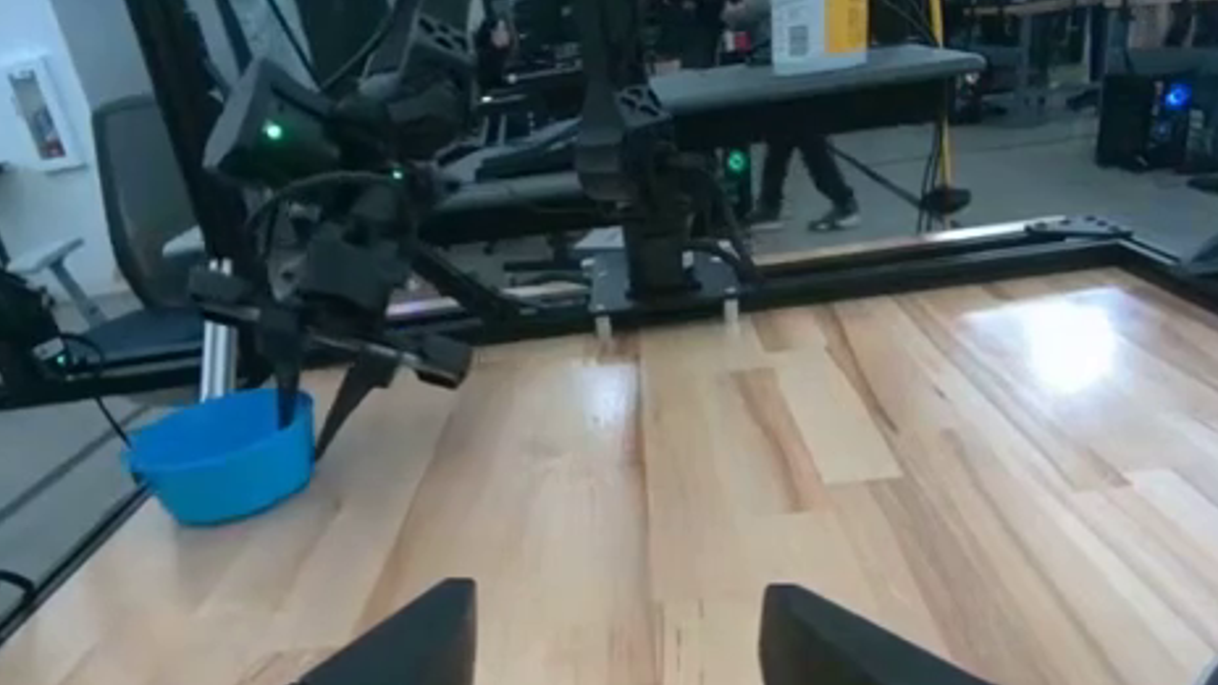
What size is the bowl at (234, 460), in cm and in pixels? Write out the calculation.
True size ≈ 10.6 cm
Edges: (140, 482), (314, 432)
Size in the image = √((314 − 140)² + (482 − 432)²) = 181 px
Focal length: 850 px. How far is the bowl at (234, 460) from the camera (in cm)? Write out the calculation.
Depth = focal length × true size ÷ size in the image = 850 × 10.6 ÷ 181 = 49.8 cm
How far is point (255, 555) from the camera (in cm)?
48.5
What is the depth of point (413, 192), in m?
0.571
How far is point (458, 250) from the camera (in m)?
1.156
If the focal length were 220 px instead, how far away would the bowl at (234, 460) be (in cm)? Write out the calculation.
Depth = focal length × true size ÷ size in the image = 220 × 10.6 ÷ 181 = 12.9 cm
